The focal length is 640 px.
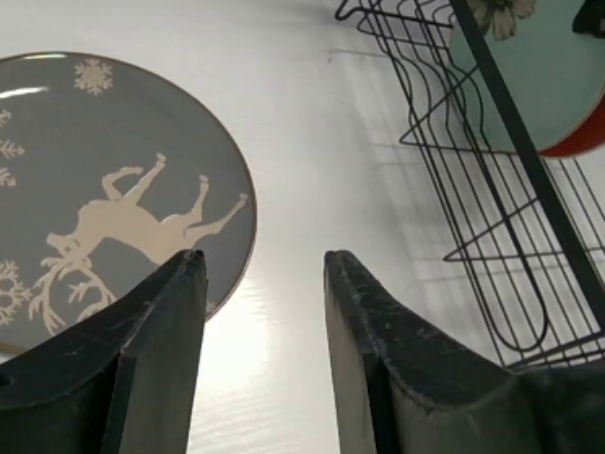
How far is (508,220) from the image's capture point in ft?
1.86

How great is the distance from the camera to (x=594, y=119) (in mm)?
569

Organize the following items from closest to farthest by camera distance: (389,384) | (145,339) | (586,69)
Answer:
(389,384) → (145,339) → (586,69)

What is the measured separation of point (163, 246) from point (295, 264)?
12.0 cm

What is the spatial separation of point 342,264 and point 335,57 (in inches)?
19.59

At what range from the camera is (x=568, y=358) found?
21.92 inches

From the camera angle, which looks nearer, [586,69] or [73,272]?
[73,272]

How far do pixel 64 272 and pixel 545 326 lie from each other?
0.41m

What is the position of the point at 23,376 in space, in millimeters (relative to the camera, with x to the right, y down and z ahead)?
(-33, 18, 76)

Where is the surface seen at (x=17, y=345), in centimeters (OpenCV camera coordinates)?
(-14.1, 5.8, 31.2)

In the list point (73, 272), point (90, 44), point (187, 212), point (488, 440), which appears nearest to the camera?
point (488, 440)

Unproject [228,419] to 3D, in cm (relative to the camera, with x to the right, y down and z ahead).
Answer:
(-4.5, 11.5, 38.7)

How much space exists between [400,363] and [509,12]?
567 mm

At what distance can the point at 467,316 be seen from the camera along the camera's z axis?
0.53 m

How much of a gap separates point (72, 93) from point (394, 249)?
27.5 centimetres

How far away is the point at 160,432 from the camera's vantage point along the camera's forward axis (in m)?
0.10

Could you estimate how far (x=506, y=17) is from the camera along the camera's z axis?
578 mm

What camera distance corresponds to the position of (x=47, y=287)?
0.34m

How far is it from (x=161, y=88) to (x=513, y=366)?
1.160 feet

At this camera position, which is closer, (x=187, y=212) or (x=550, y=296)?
(x=187, y=212)

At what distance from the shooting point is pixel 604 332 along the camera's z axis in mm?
395

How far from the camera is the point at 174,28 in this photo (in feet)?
1.67

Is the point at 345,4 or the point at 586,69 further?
the point at 345,4
